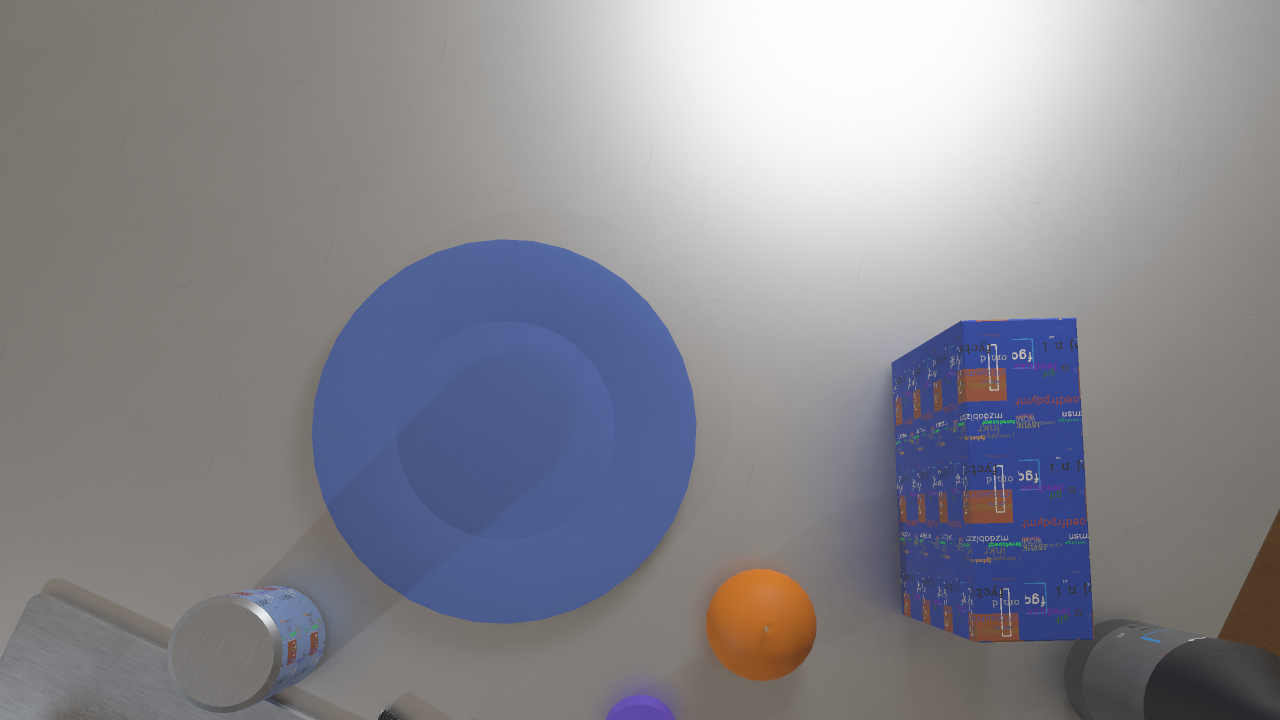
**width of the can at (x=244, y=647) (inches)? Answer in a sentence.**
The estimated width of the can at (x=244, y=647) is 2.5 inches.

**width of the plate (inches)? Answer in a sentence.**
The estimated width of the plate is 9.8 inches.

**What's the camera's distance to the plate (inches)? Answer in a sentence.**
The plate has a depth from the camera of 37.8 inches.

